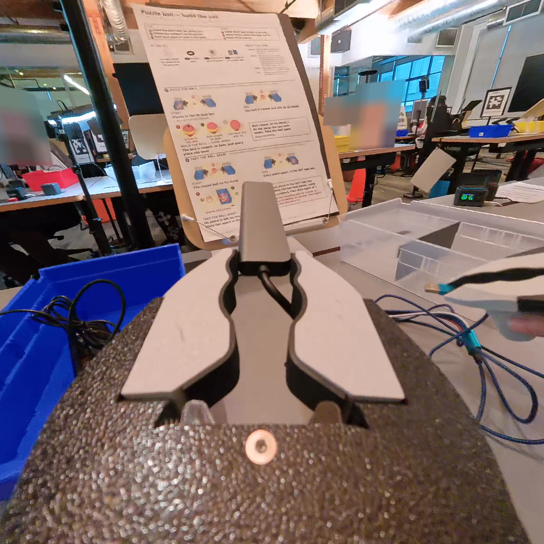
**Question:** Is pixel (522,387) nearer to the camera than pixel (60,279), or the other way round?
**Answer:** pixel (522,387)

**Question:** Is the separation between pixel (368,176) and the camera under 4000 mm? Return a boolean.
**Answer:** true

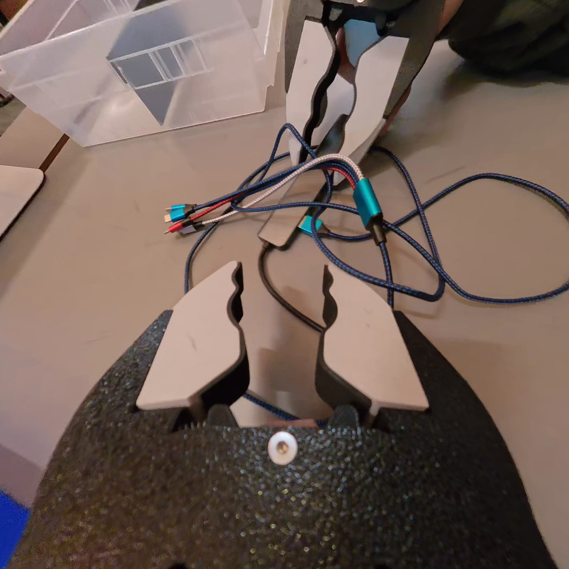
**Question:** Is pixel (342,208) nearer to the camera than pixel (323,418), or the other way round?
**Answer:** pixel (323,418)

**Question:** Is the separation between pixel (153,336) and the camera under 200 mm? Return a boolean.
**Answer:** true

